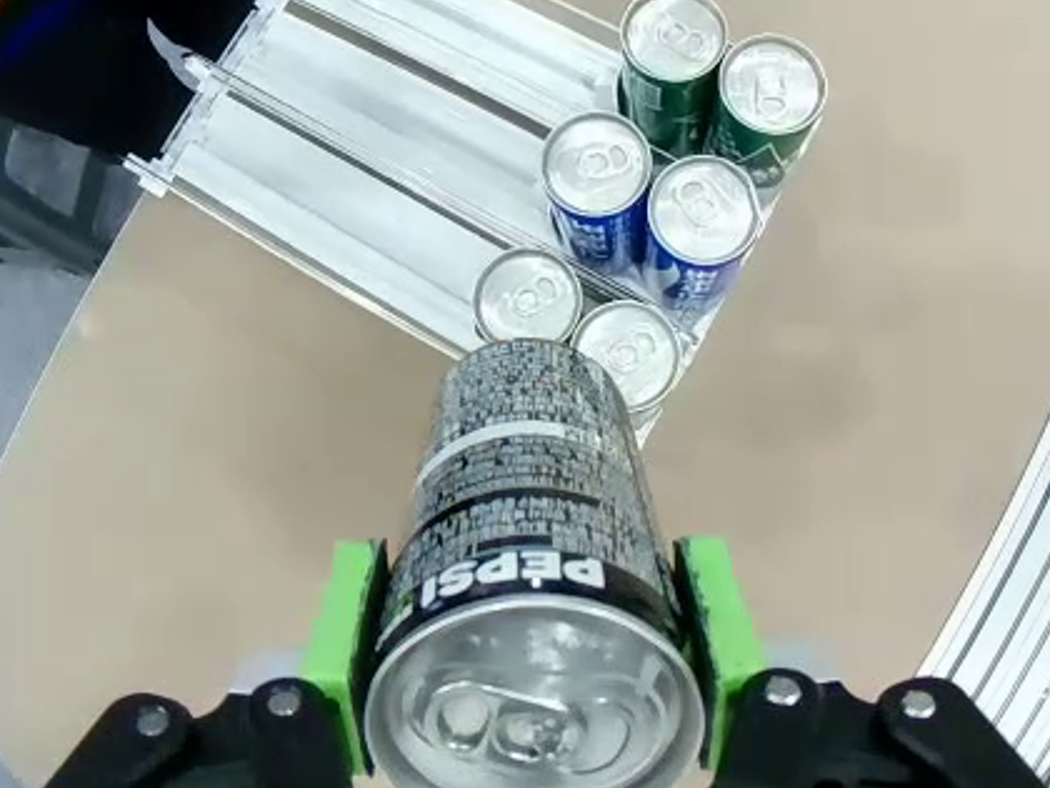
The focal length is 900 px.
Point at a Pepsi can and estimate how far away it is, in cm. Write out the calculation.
Pixel: (596, 153)
Opposite edges: (548, 193), (646, 193)
Apparent size = 646 - 548 = 98 px
Actual size: about 4.4 cm
Depth = focal length * actual size / apparent size = 900 * 4.4 / 98 = 40.4 cm
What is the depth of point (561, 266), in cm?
42.0
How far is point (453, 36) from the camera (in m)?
0.575
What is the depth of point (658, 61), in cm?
41.6
